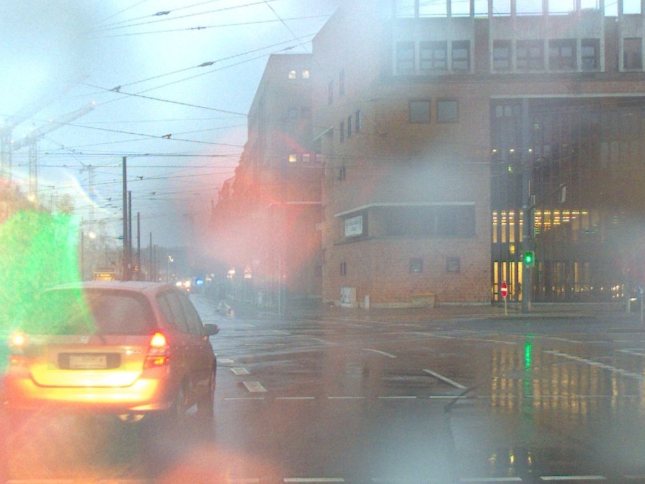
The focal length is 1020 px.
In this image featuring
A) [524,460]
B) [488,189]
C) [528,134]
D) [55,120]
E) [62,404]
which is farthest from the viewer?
[488,189]

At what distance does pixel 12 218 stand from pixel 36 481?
227 centimetres

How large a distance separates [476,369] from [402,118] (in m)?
16.3

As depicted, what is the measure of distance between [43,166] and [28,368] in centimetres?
177

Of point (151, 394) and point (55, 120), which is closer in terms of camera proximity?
point (151, 394)

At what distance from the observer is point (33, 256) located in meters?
9.44

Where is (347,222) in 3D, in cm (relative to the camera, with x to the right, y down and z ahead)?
(188, -134, 7566)

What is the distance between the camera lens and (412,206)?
67170 millimetres

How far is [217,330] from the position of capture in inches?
377

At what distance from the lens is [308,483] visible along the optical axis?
7.74 metres

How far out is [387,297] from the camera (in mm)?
66590

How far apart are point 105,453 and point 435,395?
19.1ft

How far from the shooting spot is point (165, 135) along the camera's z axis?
956 cm

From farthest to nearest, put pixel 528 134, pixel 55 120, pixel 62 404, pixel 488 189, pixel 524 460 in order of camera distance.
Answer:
pixel 488 189 > pixel 528 134 > pixel 55 120 > pixel 62 404 > pixel 524 460

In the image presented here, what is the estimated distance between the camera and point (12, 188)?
30.8 ft

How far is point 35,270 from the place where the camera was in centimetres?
953

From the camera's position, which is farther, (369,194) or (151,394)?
(369,194)

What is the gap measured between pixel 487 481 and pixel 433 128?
59851 mm

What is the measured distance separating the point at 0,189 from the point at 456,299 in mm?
56355

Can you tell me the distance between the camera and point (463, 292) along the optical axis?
2603 inches

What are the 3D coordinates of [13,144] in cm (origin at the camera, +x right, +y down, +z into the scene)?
(-329, -99, 1119)

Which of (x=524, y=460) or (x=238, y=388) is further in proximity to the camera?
(x=238, y=388)

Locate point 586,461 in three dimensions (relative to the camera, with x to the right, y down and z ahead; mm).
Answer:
(2332, 1848, 8871)
